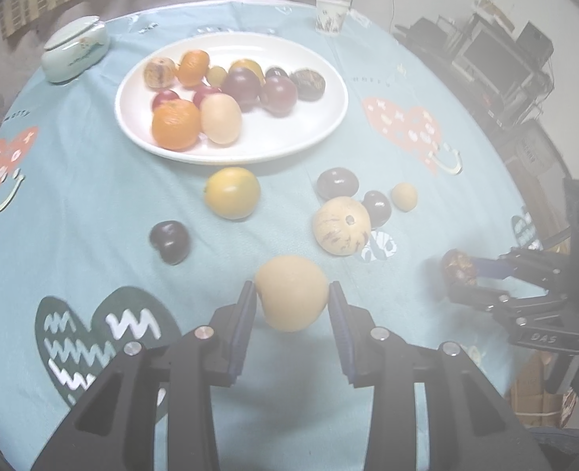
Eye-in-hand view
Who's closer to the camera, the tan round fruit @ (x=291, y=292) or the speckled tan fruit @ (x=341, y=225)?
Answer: The tan round fruit
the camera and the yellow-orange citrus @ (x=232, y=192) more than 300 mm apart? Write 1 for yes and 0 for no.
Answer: 0
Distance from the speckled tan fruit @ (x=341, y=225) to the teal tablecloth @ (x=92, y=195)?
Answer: Approximately 212 mm
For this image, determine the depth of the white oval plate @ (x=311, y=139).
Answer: Approximately 188 mm
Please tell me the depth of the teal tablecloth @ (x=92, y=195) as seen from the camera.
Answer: Approximately 161 mm
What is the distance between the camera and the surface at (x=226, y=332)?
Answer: Approximately 82 mm
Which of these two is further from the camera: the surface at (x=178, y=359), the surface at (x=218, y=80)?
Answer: The surface at (x=218, y=80)
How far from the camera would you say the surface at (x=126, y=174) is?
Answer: Approximately 176 mm
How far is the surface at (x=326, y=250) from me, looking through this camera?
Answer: Approximately 181 mm
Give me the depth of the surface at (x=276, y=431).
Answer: Approximately 128 mm
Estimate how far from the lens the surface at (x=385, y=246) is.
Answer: Approximately 209 mm
